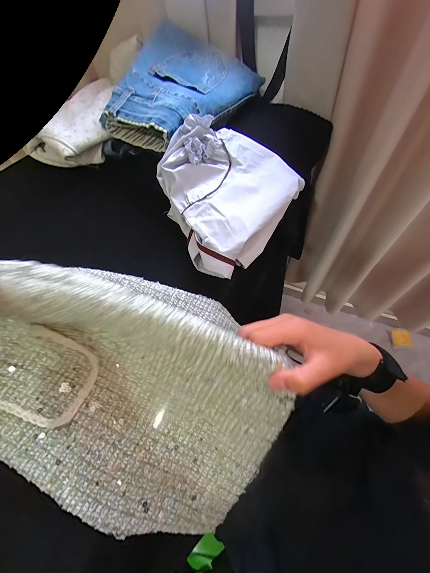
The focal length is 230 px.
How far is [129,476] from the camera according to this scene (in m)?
0.23

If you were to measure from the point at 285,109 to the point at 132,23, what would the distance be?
38.6 centimetres

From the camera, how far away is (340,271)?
0.80 metres

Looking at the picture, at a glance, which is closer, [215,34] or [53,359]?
[53,359]

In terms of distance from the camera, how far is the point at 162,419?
9.70 inches

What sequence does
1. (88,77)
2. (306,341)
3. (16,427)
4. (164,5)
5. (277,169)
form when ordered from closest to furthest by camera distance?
(306,341) < (16,427) < (277,169) < (164,5) < (88,77)

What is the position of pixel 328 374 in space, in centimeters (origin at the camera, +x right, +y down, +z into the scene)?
(9.1, 7.1, 18.8)

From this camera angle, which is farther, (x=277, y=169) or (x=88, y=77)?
(x=88, y=77)

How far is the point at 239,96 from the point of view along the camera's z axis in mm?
439

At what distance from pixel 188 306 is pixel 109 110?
1.212 feet

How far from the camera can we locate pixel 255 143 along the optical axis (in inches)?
16.78

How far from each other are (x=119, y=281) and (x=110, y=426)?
6.83 inches

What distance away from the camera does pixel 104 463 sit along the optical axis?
22.4 centimetres

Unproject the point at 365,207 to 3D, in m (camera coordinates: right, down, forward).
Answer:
(0.399, -0.209, 0.621)

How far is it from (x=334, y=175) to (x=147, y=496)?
663mm

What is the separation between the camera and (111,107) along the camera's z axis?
0.40 meters

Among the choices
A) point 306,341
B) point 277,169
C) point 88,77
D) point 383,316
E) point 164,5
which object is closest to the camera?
point 306,341

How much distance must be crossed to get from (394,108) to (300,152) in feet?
0.81

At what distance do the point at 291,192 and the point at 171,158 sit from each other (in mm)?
195

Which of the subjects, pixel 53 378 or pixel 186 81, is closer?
pixel 53 378

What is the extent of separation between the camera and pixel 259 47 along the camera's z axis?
1.577ft

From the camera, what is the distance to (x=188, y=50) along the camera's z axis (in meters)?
0.46

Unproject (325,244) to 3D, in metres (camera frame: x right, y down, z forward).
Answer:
(0.359, -0.137, 0.761)
